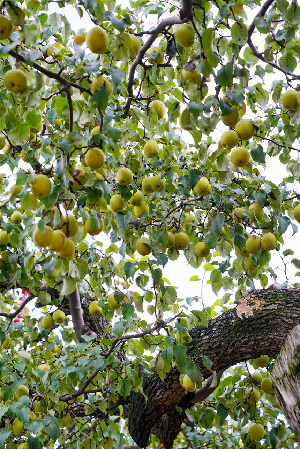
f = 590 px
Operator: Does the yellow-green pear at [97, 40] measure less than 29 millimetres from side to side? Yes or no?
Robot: No
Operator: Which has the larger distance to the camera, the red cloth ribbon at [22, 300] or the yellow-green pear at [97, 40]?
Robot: The red cloth ribbon
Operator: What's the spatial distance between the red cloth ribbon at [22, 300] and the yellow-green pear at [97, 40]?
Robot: Around 163.8 centimetres
